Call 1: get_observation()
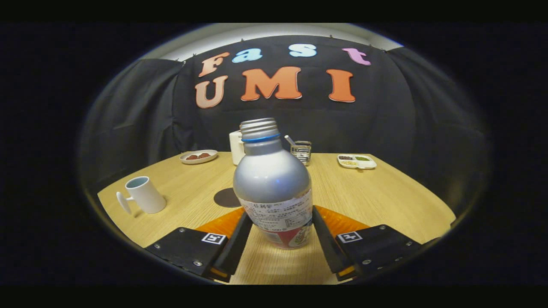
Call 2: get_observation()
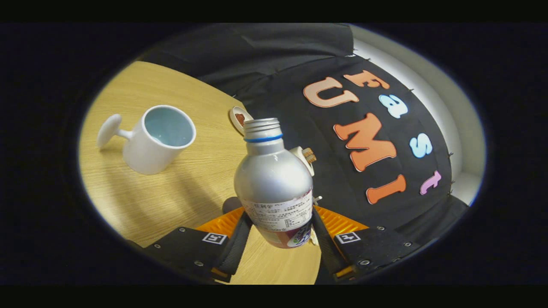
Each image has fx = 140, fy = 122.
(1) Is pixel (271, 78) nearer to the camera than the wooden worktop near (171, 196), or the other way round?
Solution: the wooden worktop near (171, 196)
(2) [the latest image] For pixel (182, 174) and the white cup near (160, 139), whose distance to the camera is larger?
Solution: pixel (182, 174)
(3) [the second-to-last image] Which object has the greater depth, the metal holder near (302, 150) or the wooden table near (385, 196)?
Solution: the metal holder
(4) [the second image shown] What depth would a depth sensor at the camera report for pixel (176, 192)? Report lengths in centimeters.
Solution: ~18.3 cm
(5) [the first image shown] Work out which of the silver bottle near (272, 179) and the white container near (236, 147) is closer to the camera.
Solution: the silver bottle
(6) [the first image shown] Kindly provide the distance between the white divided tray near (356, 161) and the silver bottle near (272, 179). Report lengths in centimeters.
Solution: ~56.5 cm
